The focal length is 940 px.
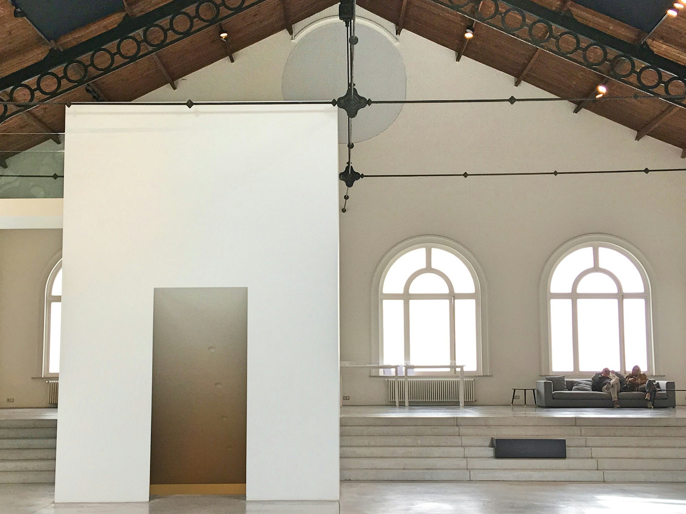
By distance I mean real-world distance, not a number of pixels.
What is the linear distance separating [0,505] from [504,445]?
230 inches

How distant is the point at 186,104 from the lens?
938 centimetres

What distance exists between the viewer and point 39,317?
16.1m

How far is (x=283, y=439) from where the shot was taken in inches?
355

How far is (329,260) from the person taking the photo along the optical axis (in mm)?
9187

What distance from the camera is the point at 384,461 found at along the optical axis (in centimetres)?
1112

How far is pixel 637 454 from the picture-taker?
11.3m

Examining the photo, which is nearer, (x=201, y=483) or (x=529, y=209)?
(x=201, y=483)

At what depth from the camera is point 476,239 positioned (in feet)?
54.6

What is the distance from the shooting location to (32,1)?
11.5m

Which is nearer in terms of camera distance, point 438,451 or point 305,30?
point 438,451

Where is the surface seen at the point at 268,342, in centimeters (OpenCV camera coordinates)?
(-72, 83, 909)

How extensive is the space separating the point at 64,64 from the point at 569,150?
8842 millimetres

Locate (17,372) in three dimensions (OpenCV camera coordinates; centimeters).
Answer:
(-556, 198, 1599)

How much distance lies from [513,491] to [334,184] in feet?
12.3

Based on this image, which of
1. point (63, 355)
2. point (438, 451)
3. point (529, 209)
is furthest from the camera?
point (529, 209)

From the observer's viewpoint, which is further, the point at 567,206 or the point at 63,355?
the point at 567,206

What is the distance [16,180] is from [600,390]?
940 cm

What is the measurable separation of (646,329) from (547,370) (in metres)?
1.96

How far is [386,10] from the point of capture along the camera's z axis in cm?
1675

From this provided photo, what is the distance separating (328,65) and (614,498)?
9447mm

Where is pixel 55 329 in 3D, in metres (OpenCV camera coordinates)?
(-4.97, 1.26, 16.18)

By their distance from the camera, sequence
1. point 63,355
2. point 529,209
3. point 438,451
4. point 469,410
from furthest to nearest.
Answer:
1. point 529,209
2. point 469,410
3. point 438,451
4. point 63,355
